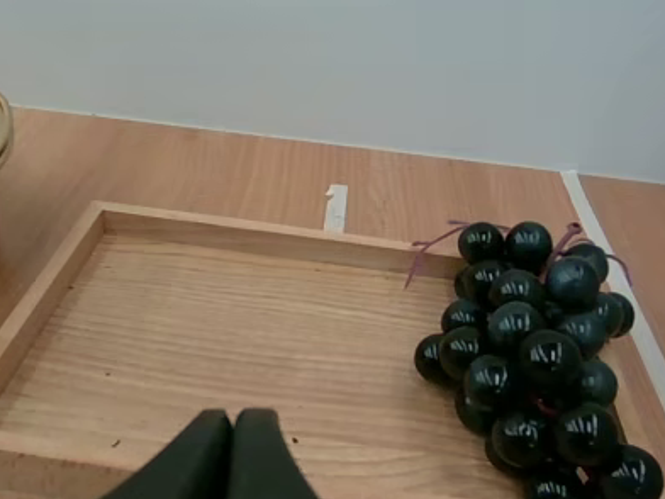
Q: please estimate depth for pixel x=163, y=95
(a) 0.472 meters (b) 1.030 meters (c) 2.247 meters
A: (a)
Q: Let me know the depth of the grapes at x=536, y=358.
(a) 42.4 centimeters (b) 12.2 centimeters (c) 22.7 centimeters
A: (c)
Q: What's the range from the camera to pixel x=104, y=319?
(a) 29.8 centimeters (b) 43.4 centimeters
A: (a)
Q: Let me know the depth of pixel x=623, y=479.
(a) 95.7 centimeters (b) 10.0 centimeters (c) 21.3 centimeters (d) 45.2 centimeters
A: (c)
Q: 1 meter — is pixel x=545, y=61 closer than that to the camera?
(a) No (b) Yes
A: (b)
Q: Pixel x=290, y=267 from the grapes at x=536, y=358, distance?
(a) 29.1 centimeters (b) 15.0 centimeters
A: (b)
